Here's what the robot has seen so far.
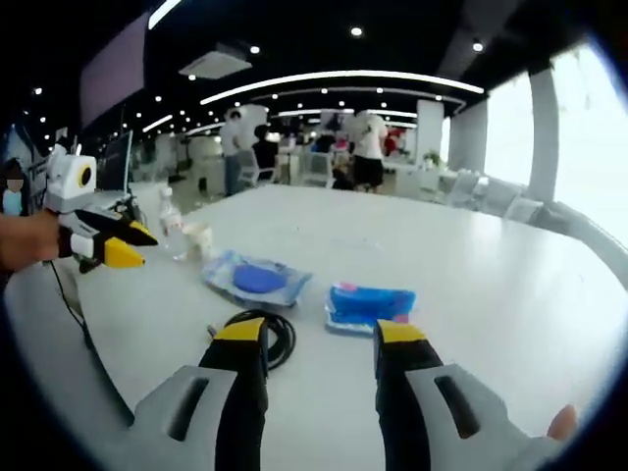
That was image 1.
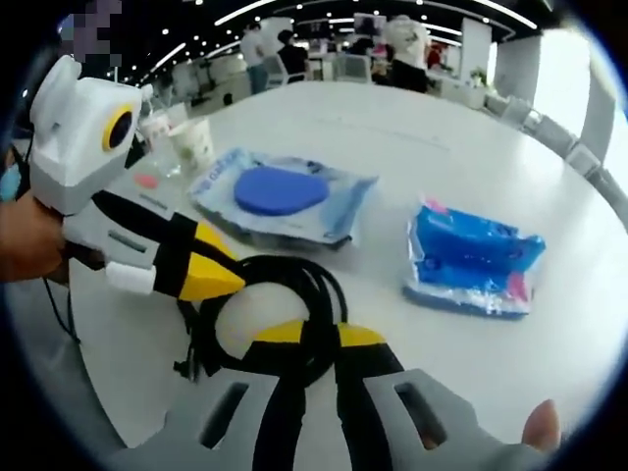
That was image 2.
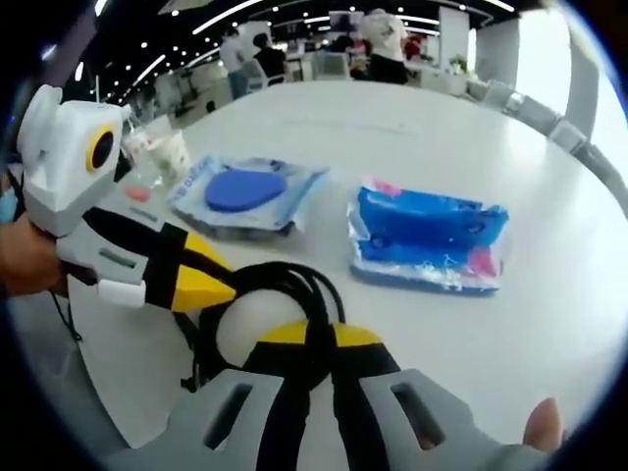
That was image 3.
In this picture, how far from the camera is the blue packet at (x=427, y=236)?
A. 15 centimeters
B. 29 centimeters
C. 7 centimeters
A. 15 centimeters
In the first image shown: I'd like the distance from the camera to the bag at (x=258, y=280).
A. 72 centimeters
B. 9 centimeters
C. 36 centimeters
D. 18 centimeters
C. 36 centimeters
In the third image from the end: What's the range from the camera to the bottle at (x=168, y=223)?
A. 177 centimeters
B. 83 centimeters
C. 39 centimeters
C. 39 centimeters
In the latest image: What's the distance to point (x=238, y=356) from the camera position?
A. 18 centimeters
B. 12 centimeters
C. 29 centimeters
B. 12 centimeters
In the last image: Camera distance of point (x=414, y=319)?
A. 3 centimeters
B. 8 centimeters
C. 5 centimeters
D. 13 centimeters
D. 13 centimeters
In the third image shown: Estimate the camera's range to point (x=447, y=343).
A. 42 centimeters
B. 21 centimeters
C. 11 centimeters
C. 11 centimeters
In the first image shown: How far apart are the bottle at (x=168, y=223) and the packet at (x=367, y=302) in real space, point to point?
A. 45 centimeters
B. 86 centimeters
A. 45 centimeters
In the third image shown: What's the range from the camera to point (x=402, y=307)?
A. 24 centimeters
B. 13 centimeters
B. 13 centimeters
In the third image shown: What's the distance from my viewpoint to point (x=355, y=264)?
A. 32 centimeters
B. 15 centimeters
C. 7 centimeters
B. 15 centimeters
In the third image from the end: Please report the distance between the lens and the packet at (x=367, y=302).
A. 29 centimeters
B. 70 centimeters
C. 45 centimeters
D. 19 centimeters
A. 29 centimeters
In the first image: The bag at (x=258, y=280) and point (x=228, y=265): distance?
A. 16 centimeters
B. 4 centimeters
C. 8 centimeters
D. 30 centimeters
C. 8 centimeters
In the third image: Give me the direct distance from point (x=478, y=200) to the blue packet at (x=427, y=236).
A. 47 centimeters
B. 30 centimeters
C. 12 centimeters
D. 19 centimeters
C. 12 centimeters
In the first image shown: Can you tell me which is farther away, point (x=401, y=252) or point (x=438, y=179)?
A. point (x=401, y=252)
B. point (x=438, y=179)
B. point (x=438, y=179)
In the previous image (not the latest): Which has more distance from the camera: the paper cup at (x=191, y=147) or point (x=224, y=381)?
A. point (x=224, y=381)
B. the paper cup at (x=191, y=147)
B. the paper cup at (x=191, y=147)
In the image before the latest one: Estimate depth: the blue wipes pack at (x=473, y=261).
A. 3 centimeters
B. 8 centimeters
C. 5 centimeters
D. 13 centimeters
D. 13 centimeters
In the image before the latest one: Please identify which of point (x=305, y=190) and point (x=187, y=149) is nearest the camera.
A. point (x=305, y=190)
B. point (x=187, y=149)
A. point (x=305, y=190)
